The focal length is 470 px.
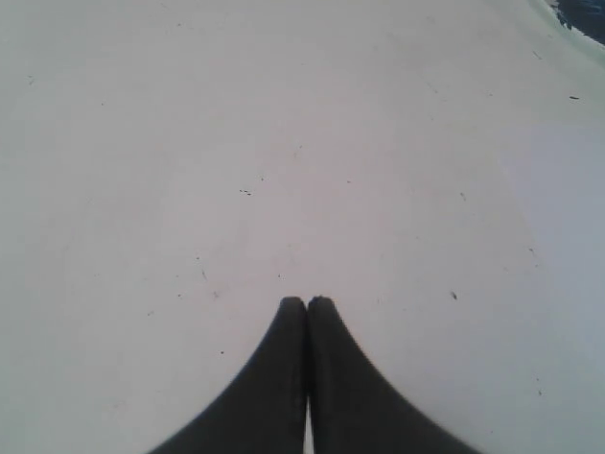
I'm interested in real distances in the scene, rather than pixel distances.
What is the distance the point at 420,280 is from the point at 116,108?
27.4cm

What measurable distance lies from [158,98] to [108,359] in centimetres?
22.7

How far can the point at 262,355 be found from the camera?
0.291 ft

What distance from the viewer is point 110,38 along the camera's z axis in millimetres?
452

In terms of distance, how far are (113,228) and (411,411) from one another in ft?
0.86

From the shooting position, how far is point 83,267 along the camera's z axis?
0.28 meters

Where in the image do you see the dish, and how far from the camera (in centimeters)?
(581, 11), 43.8 centimeters

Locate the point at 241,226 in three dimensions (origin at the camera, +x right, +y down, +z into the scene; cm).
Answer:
(-3.8, -0.1, 29.3)

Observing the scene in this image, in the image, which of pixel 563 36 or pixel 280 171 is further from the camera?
pixel 563 36

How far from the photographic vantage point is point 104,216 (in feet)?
0.99

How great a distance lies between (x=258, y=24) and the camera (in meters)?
0.46

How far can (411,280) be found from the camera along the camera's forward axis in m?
0.26

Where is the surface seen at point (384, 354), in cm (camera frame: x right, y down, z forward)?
(4.1, 6.3, 23.6)

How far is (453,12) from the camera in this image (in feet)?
1.52

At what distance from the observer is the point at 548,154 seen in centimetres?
32.7

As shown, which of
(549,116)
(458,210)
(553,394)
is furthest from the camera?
(549,116)

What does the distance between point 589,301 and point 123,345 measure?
0.24 m

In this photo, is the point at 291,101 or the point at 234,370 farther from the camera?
the point at 291,101
